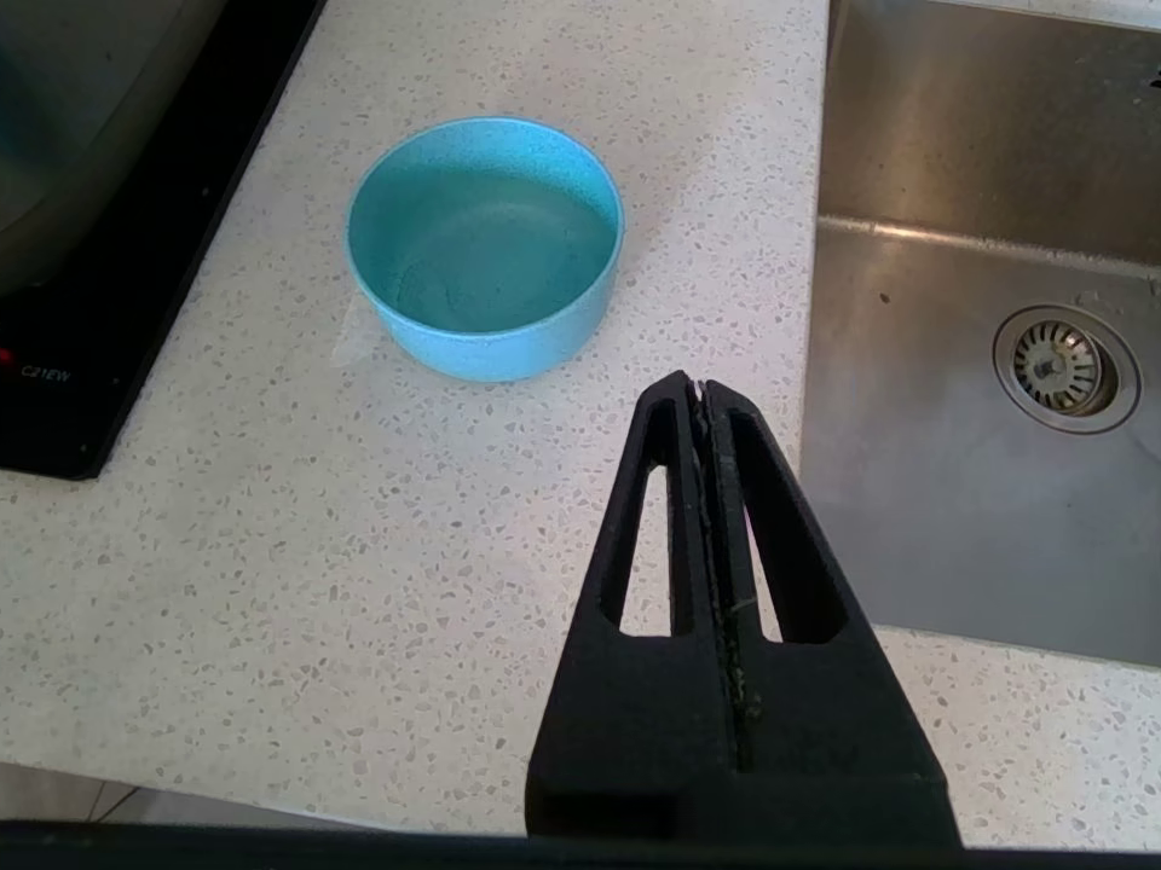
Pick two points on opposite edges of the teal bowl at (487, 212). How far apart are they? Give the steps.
True size ≈ 11.1 cm
Opposite edges: (453, 375), (508, 118)
Size in the image = √((508 − 453)² + (375 − 118)²) = 263 px
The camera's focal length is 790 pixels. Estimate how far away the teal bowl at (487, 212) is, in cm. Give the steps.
Depth = focal length × true size / size in the image = 790 × 11.1 / 263 = 33.3 cm
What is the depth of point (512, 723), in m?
0.270
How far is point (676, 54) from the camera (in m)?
0.410
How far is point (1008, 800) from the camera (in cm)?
26.9
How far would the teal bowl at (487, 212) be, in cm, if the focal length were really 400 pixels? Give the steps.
Depth = focal length × true size / size in the image = 400 × 11.1 / 263 = 16.9 cm
